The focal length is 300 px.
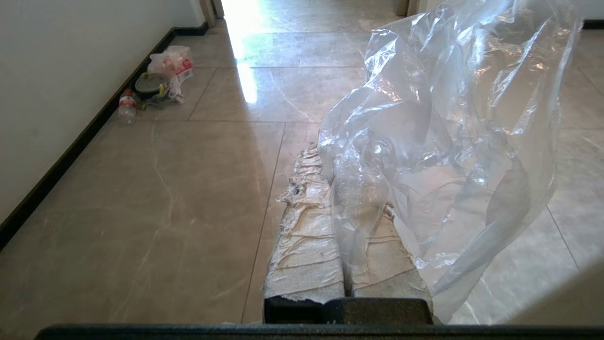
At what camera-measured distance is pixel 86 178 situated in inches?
41.38

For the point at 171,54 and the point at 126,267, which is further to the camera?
the point at 171,54

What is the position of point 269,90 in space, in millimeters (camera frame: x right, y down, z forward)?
(-143, -348, 1332)

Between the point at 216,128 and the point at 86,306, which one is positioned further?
the point at 216,128

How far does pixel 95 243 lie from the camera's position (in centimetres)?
87.6

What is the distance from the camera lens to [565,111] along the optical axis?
1.121 m

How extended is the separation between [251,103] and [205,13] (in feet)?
2.788

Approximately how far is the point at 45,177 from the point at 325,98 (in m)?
1.034

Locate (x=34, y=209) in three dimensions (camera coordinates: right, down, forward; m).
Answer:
(-0.856, 0.124, 0.972)

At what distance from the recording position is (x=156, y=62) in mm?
1373

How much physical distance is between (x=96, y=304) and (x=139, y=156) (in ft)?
1.730

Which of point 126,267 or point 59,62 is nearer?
point 126,267

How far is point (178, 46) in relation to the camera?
4.800 feet

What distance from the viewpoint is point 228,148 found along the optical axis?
3.625ft

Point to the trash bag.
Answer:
(448, 118)

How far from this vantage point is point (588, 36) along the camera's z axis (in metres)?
1.479

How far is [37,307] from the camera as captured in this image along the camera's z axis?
2.495ft

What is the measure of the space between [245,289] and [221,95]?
0.872 m
